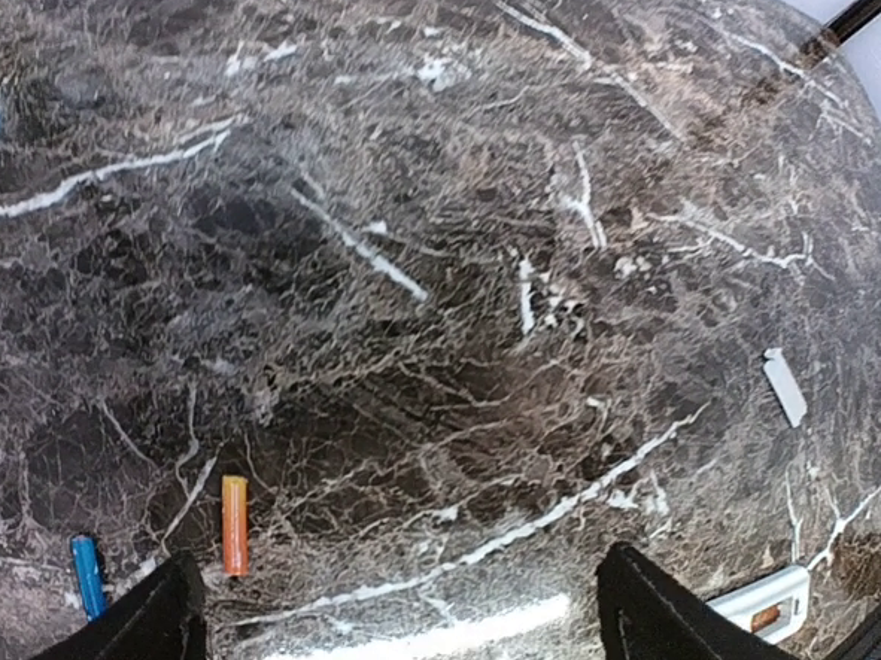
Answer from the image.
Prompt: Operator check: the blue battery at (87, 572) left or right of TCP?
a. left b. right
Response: a. left

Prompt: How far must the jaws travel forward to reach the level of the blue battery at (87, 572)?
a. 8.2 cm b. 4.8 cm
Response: b. 4.8 cm

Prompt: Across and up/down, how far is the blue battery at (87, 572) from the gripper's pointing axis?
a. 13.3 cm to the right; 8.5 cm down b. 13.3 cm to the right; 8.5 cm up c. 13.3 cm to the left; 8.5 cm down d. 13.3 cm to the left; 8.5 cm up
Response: c. 13.3 cm to the left; 8.5 cm down

